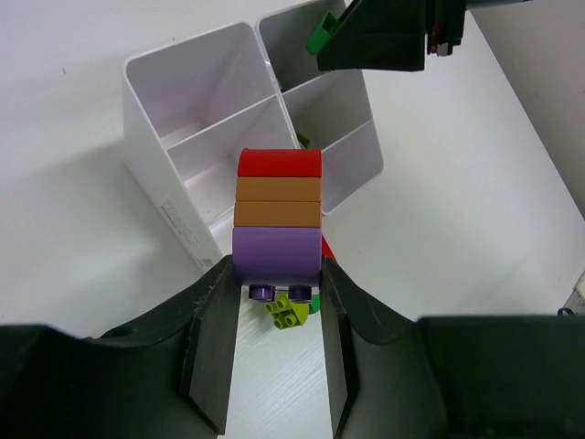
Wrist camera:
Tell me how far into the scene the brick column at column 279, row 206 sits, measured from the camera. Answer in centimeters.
12.9
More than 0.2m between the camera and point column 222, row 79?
Yep
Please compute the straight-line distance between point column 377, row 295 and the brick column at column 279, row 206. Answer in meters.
0.300
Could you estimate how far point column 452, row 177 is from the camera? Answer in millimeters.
504
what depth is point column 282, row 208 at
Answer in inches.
5.1
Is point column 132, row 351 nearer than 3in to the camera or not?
Yep
